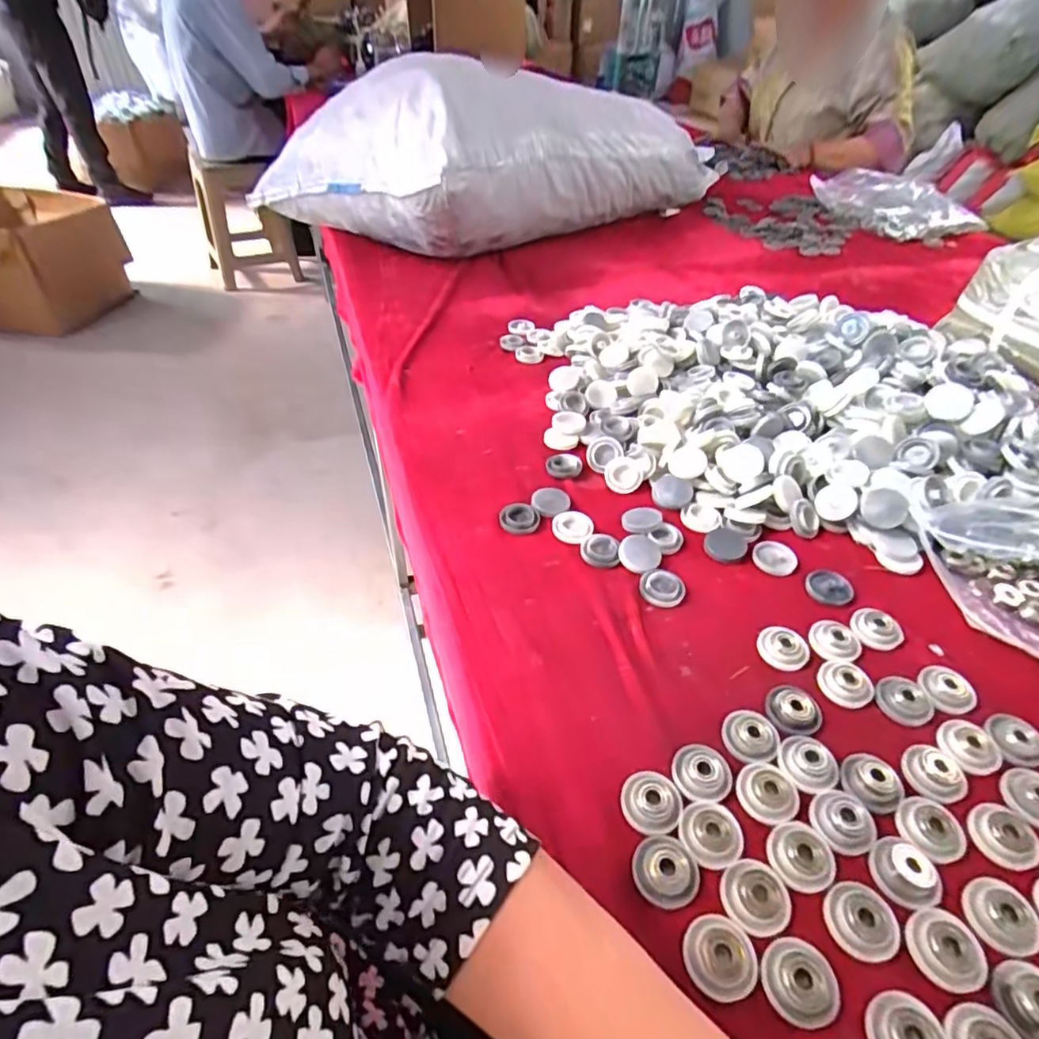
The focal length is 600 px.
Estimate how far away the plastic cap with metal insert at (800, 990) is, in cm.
28.5
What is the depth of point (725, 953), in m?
0.282
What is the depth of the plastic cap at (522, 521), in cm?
51.3
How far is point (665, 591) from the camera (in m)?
0.464
